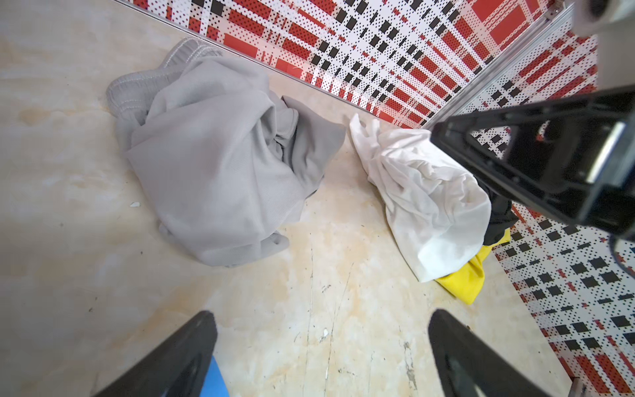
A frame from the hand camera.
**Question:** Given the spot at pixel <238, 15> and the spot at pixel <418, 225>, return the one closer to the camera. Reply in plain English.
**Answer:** Between the spot at pixel <238, 15> and the spot at pixel <418, 225>, the one closer to the camera is the spot at pixel <418, 225>.

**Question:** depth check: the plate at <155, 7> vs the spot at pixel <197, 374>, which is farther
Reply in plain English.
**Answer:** This image doesn't seem to have a plate in it.

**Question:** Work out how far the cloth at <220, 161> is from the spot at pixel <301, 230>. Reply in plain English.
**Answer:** The actual distance between the cloth at <220, 161> and the spot at pixel <301, 230> is close to 15.4 centimetres.

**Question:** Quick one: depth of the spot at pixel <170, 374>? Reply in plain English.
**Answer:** From where the picture was taken, the spot at pixel <170, 374> is about 6.8 centimetres away.

